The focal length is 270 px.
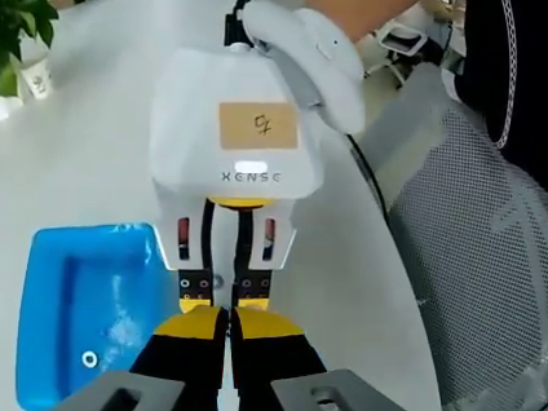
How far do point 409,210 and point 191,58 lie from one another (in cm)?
30.3

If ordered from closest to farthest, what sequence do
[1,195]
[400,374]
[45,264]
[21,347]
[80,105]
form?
[21,347]
[45,264]
[400,374]
[1,195]
[80,105]

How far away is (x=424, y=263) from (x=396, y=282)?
0.174 feet

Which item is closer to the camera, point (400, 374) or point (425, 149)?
point (400, 374)

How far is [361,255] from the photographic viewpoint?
0.889ft

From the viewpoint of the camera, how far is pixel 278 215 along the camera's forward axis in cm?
16.4

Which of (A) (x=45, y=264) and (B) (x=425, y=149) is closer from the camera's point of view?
(A) (x=45, y=264)

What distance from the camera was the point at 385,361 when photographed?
20.9cm

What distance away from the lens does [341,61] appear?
0.258 feet

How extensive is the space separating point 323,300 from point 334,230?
0.251 ft

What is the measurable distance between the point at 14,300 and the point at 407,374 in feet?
1.315

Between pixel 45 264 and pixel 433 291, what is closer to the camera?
pixel 45 264

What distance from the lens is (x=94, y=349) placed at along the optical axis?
17.5cm

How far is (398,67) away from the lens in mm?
2005

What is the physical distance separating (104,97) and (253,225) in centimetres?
40.2

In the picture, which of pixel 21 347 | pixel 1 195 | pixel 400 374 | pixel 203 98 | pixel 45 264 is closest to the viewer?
pixel 203 98

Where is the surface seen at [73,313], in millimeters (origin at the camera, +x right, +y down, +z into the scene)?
(-179, 106, 188)

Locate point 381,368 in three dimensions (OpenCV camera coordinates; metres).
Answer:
(0.106, 0.149, 0.205)

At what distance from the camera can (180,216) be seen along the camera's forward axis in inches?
5.91

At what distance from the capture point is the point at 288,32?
7.7cm

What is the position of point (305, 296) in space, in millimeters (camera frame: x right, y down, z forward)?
(31, 83, 240)

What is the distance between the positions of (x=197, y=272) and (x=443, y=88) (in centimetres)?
30.9

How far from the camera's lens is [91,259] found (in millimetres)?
220
